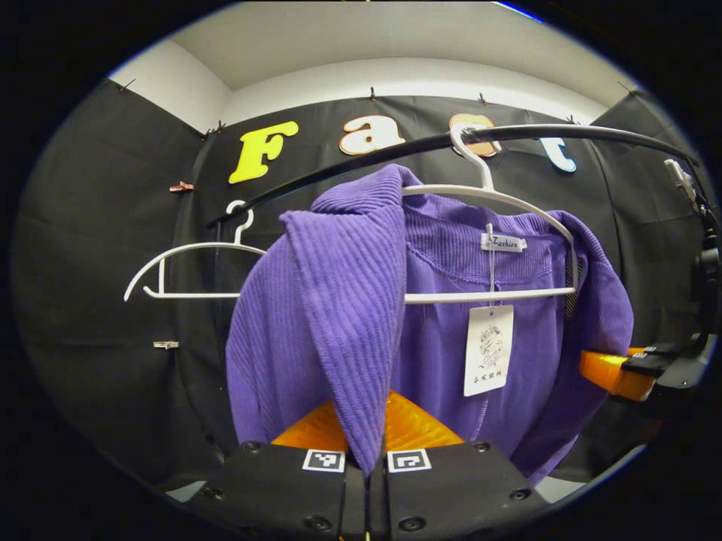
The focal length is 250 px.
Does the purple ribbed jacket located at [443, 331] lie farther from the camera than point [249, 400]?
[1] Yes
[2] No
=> [1]
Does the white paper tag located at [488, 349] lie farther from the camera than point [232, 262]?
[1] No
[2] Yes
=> [1]
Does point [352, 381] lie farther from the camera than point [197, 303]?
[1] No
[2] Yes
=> [1]
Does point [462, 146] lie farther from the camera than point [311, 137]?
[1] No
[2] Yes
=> [1]
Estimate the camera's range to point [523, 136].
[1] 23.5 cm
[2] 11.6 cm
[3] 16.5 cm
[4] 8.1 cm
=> [3]
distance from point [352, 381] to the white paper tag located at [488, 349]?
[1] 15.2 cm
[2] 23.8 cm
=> [1]
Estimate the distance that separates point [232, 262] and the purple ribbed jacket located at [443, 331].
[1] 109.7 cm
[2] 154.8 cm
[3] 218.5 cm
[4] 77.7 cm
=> [4]
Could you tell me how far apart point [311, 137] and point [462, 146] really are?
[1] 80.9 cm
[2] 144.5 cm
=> [1]
